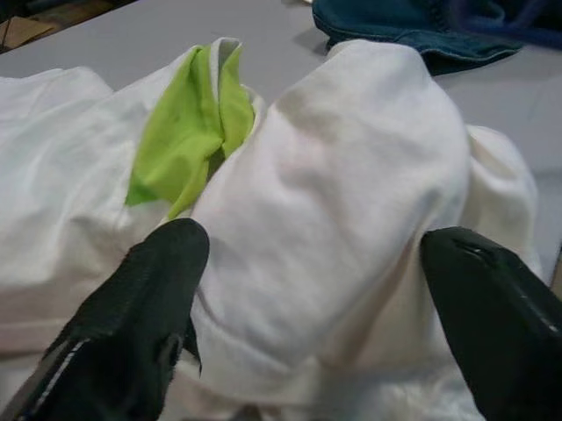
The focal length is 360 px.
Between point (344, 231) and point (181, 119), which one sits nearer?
point (344, 231)

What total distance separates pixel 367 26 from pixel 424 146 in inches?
11.76

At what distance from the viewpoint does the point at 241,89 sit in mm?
202

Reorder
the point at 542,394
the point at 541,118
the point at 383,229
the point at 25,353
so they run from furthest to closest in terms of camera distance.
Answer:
the point at 541,118 > the point at 25,353 > the point at 383,229 > the point at 542,394

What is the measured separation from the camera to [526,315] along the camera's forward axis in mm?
62

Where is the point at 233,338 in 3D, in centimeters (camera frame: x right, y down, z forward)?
(-1.3, 3.4, 9.6)

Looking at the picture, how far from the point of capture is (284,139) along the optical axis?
117 mm

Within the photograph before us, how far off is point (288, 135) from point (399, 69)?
4.3 centimetres

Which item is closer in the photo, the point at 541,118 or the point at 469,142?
the point at 469,142

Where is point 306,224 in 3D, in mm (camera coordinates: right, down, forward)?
(7, 4, 100)

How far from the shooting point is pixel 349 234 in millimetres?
95

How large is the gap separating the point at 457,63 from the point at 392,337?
32.6cm

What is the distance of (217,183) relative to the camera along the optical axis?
0.121 m

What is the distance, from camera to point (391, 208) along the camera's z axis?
9.4 cm

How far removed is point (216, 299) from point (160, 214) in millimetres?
98

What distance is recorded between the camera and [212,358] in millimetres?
96

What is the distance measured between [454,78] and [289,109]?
27.3cm

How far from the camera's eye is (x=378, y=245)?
0.301ft

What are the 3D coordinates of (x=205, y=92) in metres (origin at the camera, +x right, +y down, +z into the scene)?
(-0.042, -0.065, 0.190)

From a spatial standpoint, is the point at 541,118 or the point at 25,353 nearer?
the point at 25,353

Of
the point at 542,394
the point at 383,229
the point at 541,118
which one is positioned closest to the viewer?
the point at 542,394

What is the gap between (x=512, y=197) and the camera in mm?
114

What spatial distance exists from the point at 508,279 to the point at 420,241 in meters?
0.029
